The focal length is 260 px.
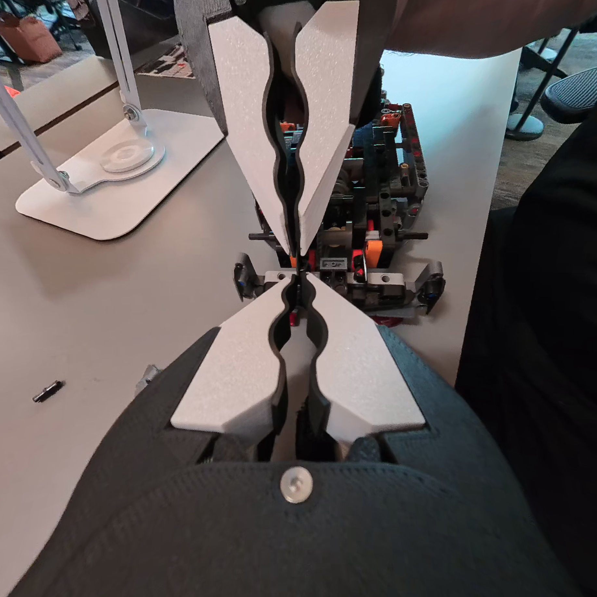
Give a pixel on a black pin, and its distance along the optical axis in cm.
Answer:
(48, 391), 17.6 cm

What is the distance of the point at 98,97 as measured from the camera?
1.422 ft

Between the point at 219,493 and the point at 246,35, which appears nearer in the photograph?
the point at 219,493

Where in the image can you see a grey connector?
(145,379)

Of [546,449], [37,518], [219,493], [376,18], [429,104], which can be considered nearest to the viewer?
[219,493]

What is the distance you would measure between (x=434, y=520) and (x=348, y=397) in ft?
0.097

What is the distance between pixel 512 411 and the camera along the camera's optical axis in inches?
9.06

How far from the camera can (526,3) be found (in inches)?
8.02

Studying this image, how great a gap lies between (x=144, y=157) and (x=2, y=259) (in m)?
0.173

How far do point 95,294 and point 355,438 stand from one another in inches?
9.71

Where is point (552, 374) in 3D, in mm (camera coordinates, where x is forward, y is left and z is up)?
(219, -214, -65)

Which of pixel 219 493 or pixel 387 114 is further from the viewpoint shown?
pixel 387 114

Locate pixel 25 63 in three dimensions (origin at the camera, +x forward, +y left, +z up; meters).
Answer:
(2.952, 3.027, 2.589)

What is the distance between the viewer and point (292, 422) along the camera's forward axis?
0.158 m

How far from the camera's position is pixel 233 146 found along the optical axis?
0.126 m

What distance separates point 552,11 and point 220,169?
1.032ft

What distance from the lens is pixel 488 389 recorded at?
0.249m

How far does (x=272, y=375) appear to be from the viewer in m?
0.076

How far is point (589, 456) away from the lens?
7.61 inches
